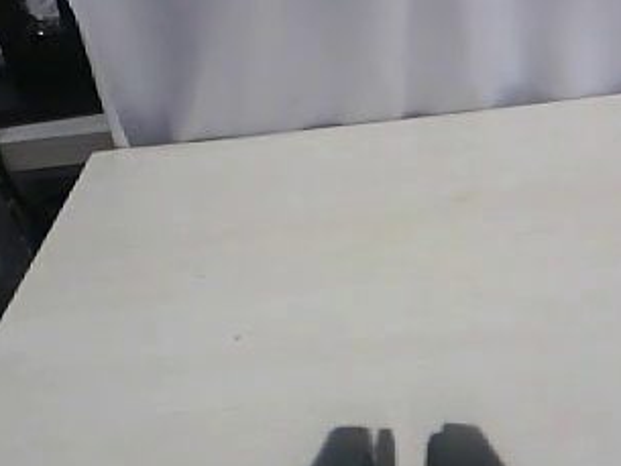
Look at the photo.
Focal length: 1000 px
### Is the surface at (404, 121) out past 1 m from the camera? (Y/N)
N

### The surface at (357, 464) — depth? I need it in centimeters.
That's 10.2 cm.

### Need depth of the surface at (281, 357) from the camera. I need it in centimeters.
47.3 cm.

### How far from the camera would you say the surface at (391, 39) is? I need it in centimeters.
66.1 cm.

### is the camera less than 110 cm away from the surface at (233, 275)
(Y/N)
Y

